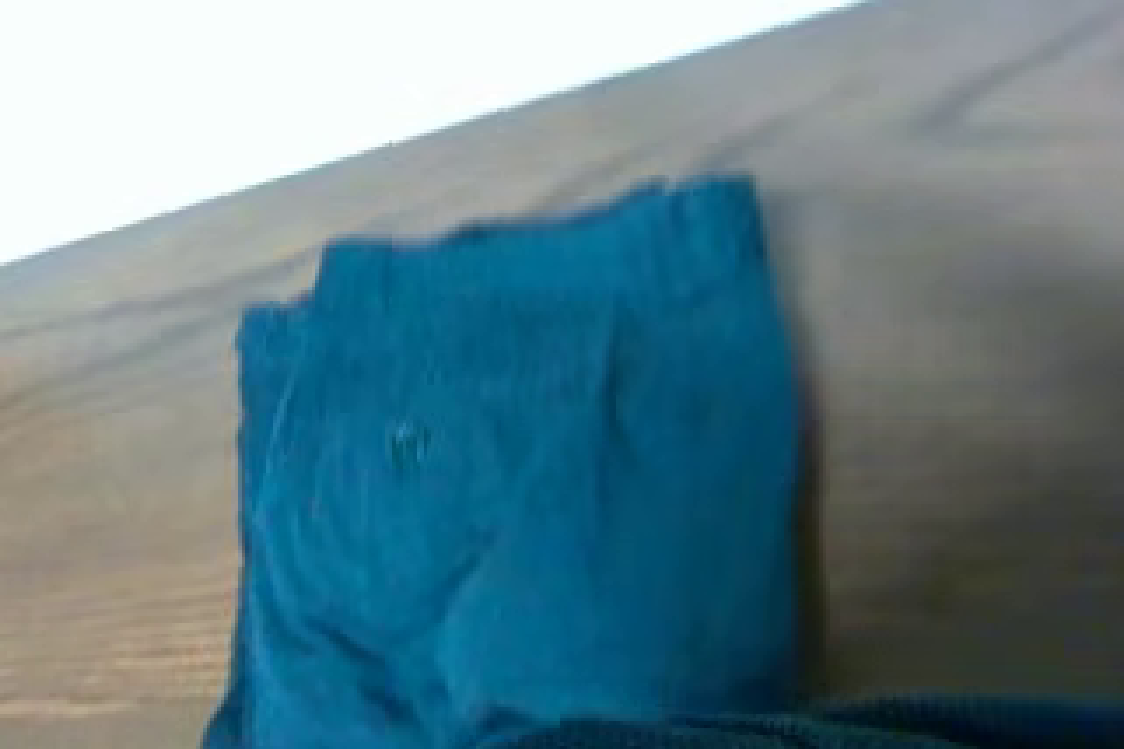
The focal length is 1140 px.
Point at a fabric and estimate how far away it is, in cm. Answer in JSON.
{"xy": [519, 383], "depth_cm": 46.3}
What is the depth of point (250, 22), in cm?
64.3
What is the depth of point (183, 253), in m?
0.746
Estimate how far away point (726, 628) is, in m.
0.401
